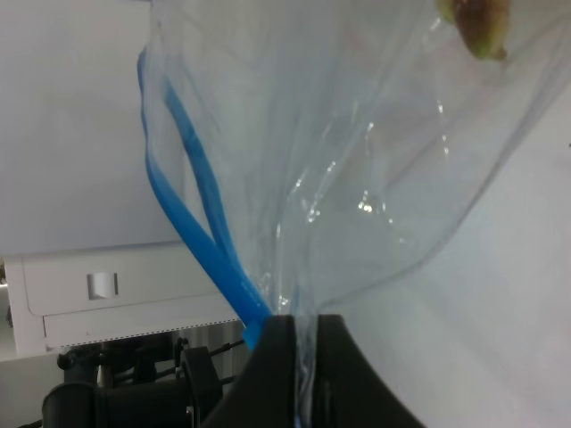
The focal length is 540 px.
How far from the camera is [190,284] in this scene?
1.58 metres

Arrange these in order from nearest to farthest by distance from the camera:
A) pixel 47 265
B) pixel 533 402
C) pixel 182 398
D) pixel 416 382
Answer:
pixel 533 402 → pixel 416 382 → pixel 182 398 → pixel 47 265

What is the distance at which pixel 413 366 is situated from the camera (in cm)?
27.9

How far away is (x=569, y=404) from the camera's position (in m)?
0.09

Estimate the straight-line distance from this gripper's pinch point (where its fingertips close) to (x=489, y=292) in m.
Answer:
0.13

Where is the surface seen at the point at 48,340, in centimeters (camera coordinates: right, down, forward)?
(-67.1, 35.1, 155.2)

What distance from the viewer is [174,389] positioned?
1.883ft

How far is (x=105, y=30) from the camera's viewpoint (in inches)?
28.58

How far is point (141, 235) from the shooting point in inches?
40.37

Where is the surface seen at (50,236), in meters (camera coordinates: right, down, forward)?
(-0.417, 0.035, 0.970)

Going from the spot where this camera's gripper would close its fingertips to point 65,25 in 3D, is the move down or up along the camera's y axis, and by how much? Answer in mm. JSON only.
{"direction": "up", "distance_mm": 281}

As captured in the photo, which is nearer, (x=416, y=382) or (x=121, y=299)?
(x=416, y=382)

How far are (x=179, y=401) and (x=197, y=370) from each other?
3.9 centimetres

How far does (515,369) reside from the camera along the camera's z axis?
0.11 m

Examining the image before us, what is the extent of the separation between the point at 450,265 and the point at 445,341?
0.120ft

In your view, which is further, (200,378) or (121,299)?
(121,299)

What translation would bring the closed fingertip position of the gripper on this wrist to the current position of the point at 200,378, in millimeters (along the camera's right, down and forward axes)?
(-94, 142, 460)

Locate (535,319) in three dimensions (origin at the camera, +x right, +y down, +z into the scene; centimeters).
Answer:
(9.4, 3.8, 20.1)

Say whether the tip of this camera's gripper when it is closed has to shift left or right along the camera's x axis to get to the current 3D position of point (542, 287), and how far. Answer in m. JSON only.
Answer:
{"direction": "right", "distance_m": 0.089}

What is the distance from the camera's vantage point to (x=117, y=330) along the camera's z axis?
1596 millimetres

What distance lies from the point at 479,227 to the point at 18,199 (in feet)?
2.77

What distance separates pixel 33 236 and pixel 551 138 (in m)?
0.94

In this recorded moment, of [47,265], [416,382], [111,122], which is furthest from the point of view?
[47,265]

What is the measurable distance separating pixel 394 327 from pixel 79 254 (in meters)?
1.30

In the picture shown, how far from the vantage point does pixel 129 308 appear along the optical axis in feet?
5.15

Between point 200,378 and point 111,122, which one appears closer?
point 200,378
